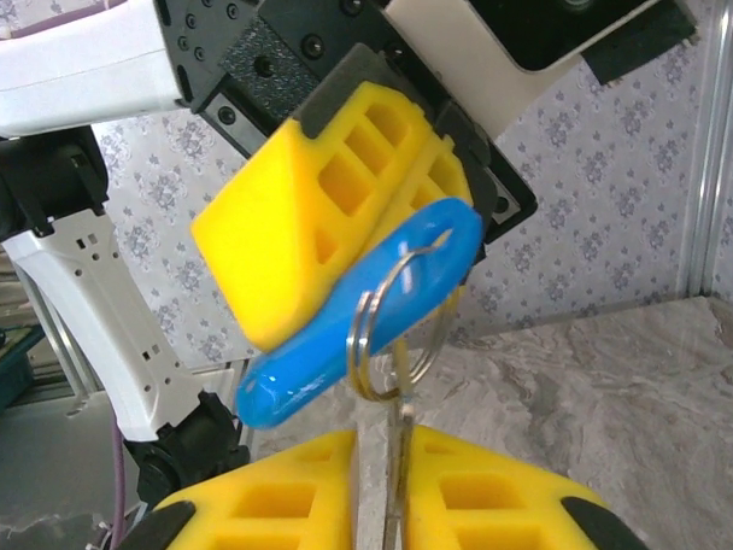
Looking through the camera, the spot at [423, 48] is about 13.7 centimeters away.
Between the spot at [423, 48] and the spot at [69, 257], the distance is 33.7 centimeters.
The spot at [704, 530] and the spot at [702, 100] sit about 59.5 centimeters from each other.
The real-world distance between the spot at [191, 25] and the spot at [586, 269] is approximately 73.6 centimeters.
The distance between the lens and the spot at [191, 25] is 20.8 centimeters.
